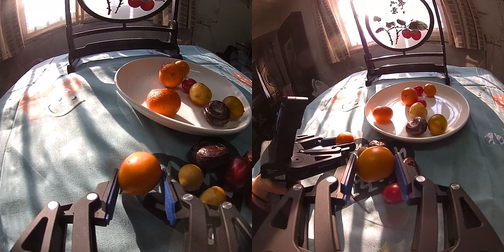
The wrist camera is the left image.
Input: How wide does the orange fruit seen at [139, 172] measure? Reply in plain English.
Output: The width across the orange fruit seen at [139, 172] works out to 3.6 centimeters.
Input: Camera-to-light blue cloth seen at [52, 141] range? Reply in plain English.
Output: The depth of the light blue cloth seen at [52, 141] is 15.3 centimeters.
